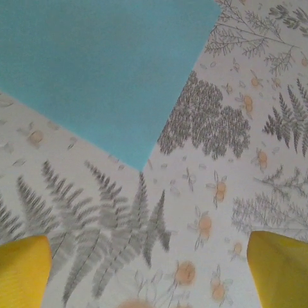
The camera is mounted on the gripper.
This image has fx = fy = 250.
wrist-cam vertical offset from the gripper axis to the paper located at <77, 64> ... Up 5 cm
gripper approach offset of the paper located at <77, 64> ... 14 cm
the paper located at <77, 64> left/right from fingers ... Left 5 cm
